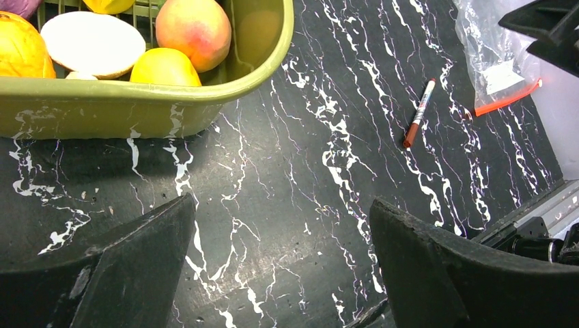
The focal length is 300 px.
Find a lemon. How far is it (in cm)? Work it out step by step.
Location: (163, 66)
Endpoints: (135, 64), (194, 68)
Size in pixels = √((194 - 135)² + (68 - 64)²) = 59 px
Real size ≈ 4.8 cm
Distance = focal length · real size / size in pixels = 300 · 4.8 / 59 = 24.4 cm
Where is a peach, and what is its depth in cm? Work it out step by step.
Location: (192, 24)
Endpoints: (156, 36), (231, 36)
Size in pixels = 231 - 156 = 75 px
Real size ≈ 6.9 cm
Distance = focal length · real size / size in pixels = 300 · 6.9 / 75 = 27.6 cm
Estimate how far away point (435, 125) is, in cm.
49.1
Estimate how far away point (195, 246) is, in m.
0.32
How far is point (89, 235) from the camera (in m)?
0.28
